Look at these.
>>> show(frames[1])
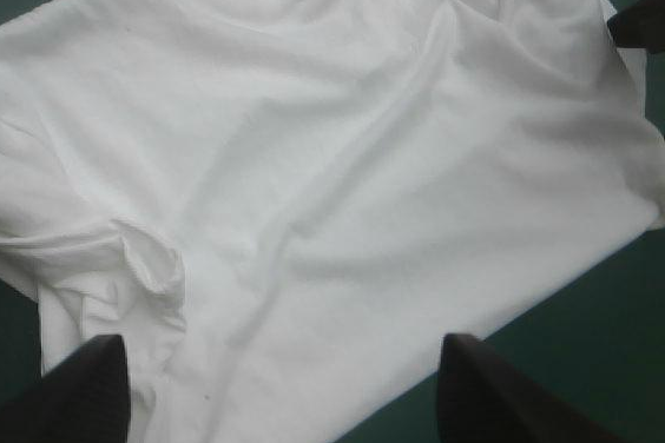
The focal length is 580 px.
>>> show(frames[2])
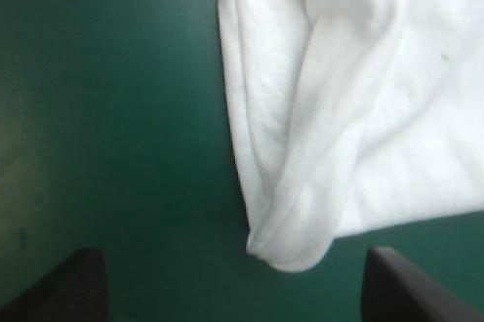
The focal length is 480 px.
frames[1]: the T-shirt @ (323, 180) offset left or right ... right 2.5 cm
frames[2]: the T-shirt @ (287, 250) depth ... 16.8 cm
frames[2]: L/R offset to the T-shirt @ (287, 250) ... right 1.7 cm
